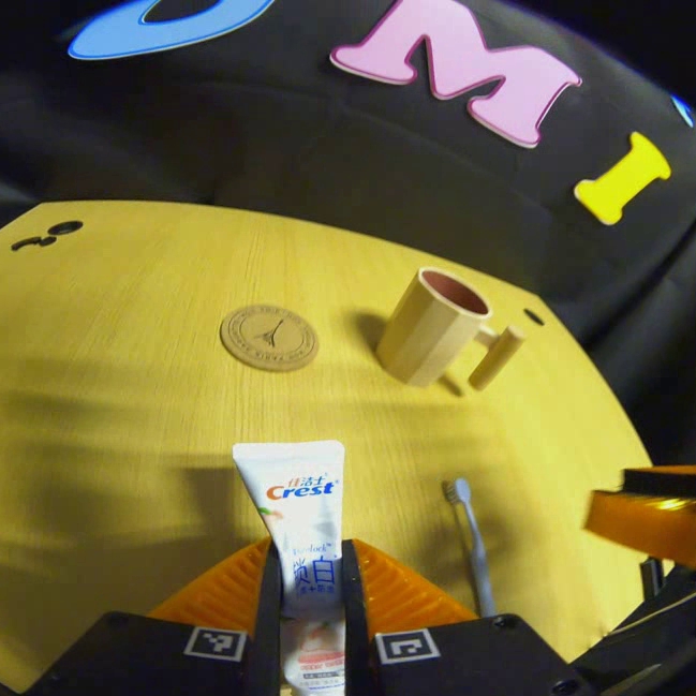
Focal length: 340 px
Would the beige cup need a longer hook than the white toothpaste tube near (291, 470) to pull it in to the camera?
Yes
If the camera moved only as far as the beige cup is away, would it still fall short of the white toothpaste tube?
No
